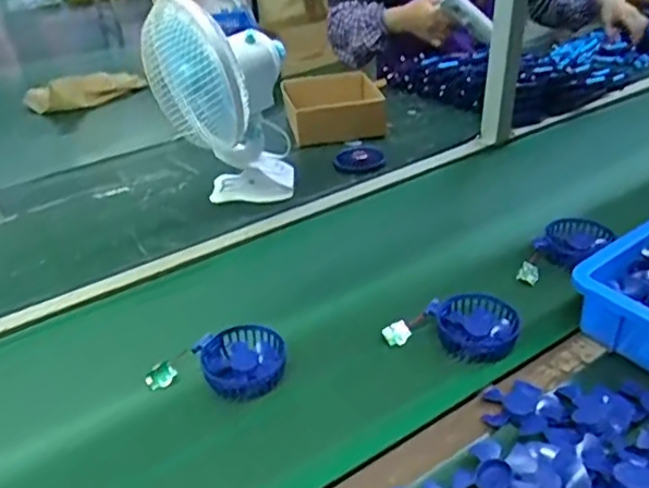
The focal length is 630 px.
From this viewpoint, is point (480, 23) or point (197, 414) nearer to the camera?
point (197, 414)

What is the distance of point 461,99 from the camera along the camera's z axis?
1373 millimetres

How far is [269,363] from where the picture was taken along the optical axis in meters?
0.671

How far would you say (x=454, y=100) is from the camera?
1383 mm

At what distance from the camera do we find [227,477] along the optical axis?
0.712 meters

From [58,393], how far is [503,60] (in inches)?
35.44

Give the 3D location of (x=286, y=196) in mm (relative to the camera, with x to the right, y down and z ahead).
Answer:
(-61, -77, 1026)

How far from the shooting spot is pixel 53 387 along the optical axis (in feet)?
2.787

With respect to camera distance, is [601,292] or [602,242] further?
[602,242]

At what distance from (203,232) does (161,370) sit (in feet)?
1.080

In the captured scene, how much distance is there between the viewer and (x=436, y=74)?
142.1cm

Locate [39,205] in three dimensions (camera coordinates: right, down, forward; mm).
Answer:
(-475, -64, 1052)

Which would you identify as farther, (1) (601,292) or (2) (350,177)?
(2) (350,177)

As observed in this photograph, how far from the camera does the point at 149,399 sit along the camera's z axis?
28.11 inches

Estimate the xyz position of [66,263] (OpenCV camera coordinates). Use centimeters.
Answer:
(-35.5, 2.6, 86.9)

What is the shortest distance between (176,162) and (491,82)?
0.610m

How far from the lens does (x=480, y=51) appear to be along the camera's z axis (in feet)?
4.987

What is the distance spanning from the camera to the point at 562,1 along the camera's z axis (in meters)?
1.980

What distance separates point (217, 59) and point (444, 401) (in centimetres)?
51.2

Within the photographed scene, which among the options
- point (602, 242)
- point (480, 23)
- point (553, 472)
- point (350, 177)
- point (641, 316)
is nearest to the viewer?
point (553, 472)

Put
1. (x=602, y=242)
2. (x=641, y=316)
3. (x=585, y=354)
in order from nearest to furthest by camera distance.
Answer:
(x=641, y=316) < (x=585, y=354) < (x=602, y=242)

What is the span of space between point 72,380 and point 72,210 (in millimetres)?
300

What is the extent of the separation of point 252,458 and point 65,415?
304 millimetres
